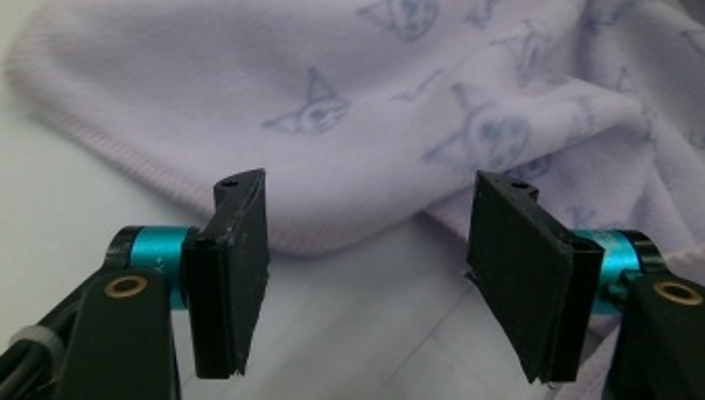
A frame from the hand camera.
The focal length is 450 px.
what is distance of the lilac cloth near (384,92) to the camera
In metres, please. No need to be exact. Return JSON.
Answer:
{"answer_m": 0.16}
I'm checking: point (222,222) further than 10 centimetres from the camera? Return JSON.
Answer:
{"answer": false}
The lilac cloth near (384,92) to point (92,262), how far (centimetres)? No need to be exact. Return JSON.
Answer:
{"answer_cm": 11}
